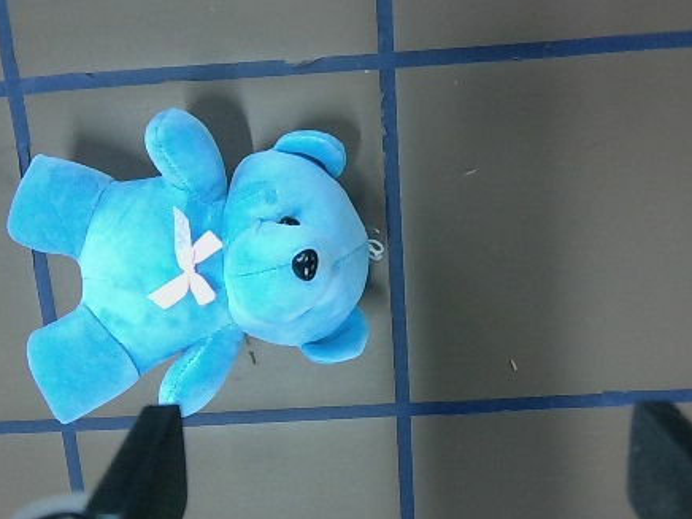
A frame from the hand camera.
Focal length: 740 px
depth of the surface at (445, 105)
(a) 0.464 metres
(b) 3.119 metres
(c) 1.653 metres
(d) 0.876 metres
a

In three-dimensional space, how far apart are the surface at (202, 338) and the surface at (334, 296)?
(a) 0.023 metres
(b) 0.012 metres
(c) 0.045 metres
(d) 0.088 metres
d

0.3 metres: is the surface at (334, 296) farther than that from the camera?
(a) Yes
(b) No
a

